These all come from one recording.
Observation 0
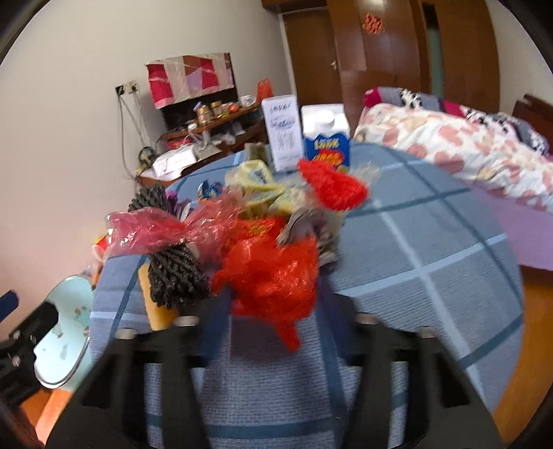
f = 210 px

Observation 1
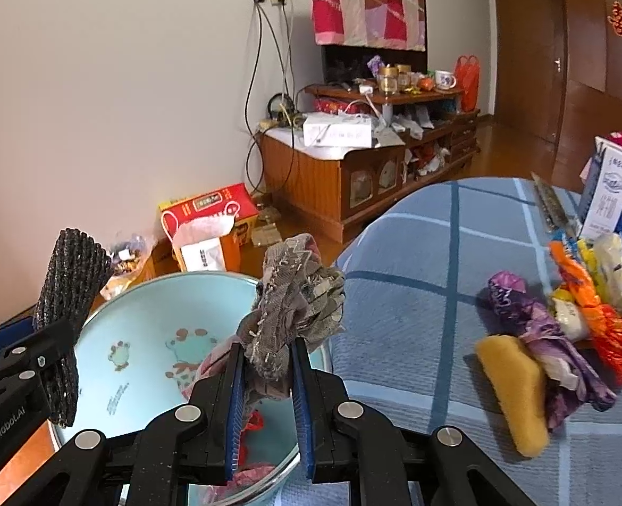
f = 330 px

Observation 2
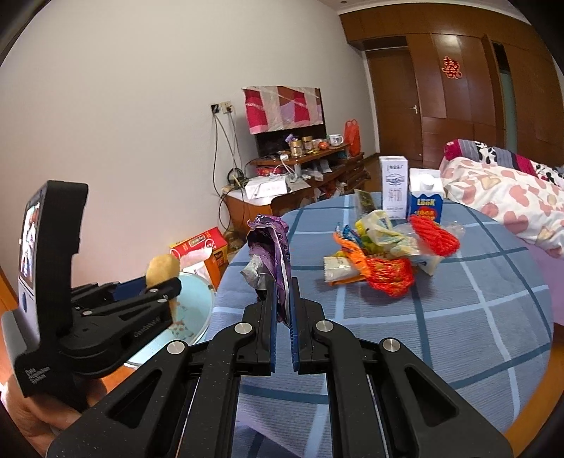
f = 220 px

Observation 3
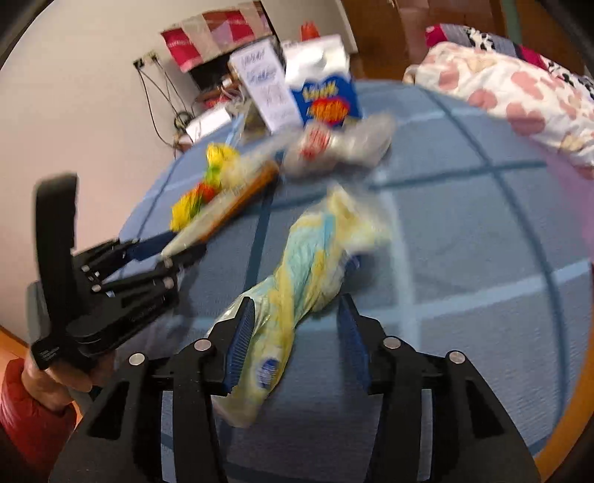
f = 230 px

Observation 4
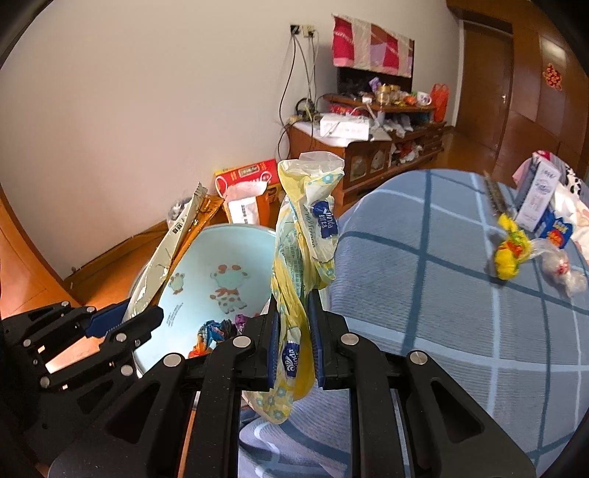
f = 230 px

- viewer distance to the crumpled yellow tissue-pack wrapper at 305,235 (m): 0.11
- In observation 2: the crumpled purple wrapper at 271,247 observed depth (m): 0.13
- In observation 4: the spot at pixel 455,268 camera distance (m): 0.20
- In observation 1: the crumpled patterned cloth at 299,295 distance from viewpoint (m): 0.12
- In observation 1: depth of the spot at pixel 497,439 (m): 0.15
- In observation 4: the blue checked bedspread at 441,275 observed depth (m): 0.20
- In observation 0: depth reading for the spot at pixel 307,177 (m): 0.22
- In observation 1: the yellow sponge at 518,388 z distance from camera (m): 0.15
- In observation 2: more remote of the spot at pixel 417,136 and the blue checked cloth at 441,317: spot at pixel 417,136
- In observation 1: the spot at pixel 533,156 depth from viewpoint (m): 2.48
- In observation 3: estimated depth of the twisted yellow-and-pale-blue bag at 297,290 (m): 0.13
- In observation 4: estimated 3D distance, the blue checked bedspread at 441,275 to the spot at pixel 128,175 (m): 1.29
